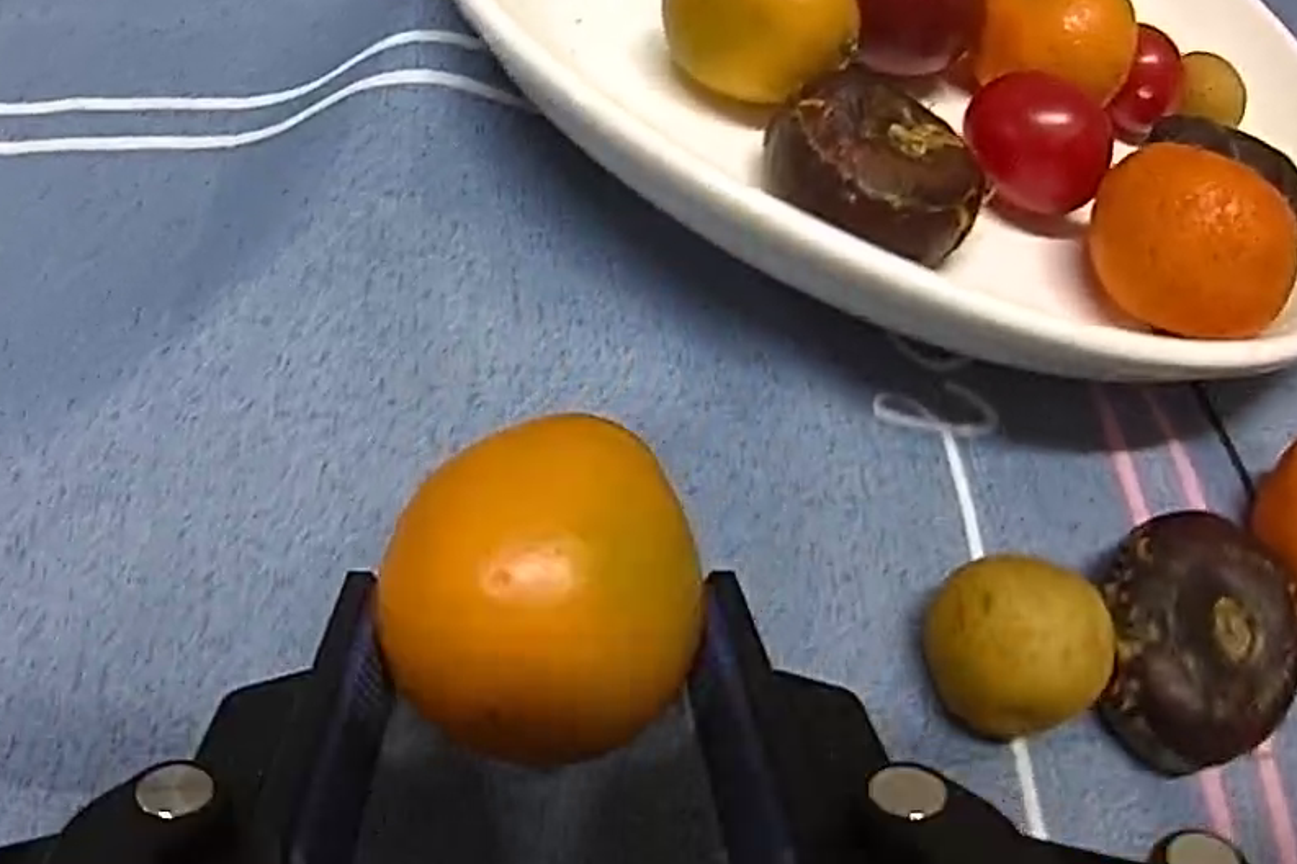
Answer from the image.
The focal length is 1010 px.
Planning a pinch grasp: is the orange seen at x=537, y=575 narrower than the 0.7 in finger gap? Answer: no
dist the orange seen at x=537, y=575 to the small yellow fruit seen at x=1019, y=634? Give it in inches. Answer: around 2.9 in
